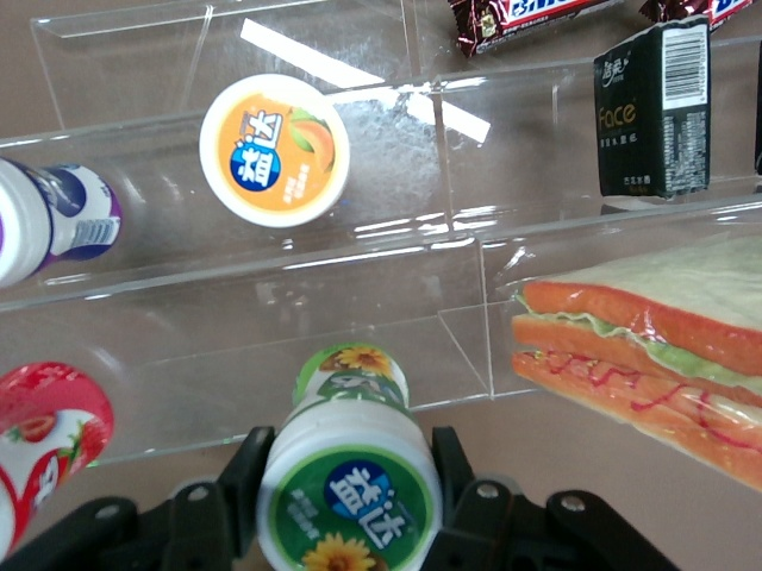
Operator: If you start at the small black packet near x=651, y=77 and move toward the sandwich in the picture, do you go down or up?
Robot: Down.
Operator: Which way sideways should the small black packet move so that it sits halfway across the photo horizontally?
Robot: Left.
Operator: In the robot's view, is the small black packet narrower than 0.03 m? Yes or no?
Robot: No.
